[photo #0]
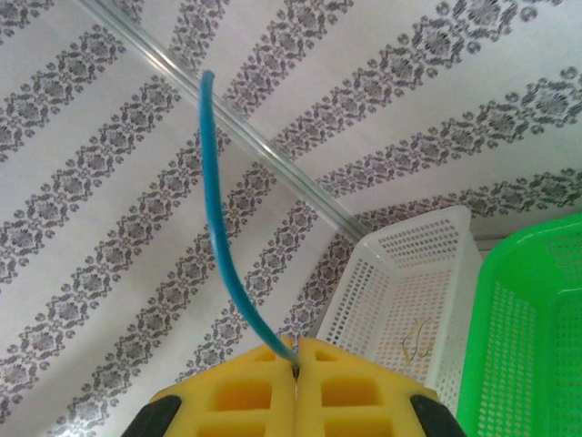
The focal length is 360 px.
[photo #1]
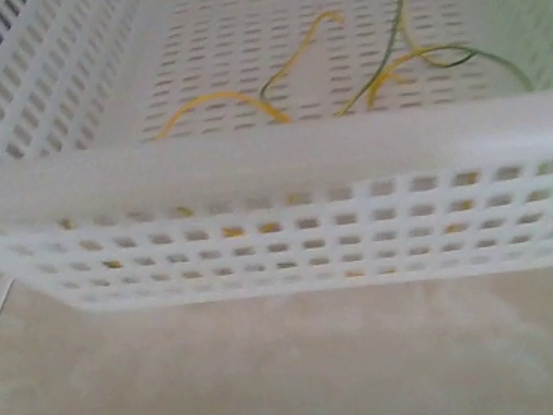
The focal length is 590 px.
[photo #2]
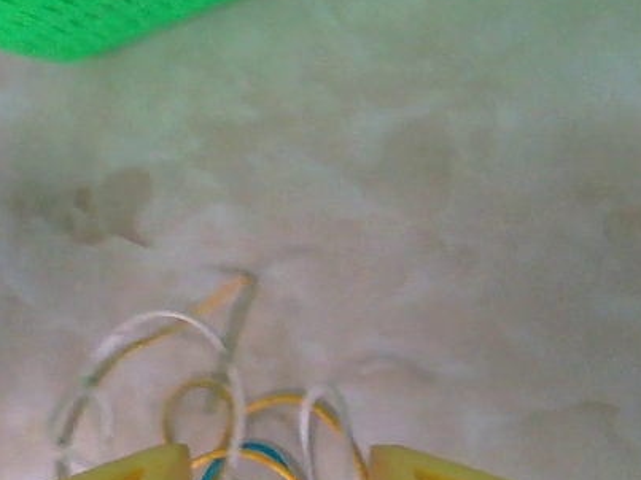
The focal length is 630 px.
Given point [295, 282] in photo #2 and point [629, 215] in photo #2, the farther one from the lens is point [295, 282] in photo #2.
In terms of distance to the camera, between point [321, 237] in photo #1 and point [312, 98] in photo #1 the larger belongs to point [312, 98] in photo #1.
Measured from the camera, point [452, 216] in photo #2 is 14.8 cm away.
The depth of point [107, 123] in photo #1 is 29.1 cm.
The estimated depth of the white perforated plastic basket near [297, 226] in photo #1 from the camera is 16.2 cm.
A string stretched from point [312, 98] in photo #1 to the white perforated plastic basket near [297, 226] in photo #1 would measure 14.0 cm.
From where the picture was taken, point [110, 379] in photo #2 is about 19.0 cm away.
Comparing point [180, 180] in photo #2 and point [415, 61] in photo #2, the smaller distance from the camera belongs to point [415, 61] in photo #2.
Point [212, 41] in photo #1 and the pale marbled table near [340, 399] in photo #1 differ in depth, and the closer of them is the pale marbled table near [340, 399] in photo #1.
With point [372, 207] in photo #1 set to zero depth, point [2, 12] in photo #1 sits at 10.5 cm.
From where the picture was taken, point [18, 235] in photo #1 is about 16.4 cm away.
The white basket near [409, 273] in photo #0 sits 71.8 cm from the camera.
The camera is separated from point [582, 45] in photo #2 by 14.3 cm.
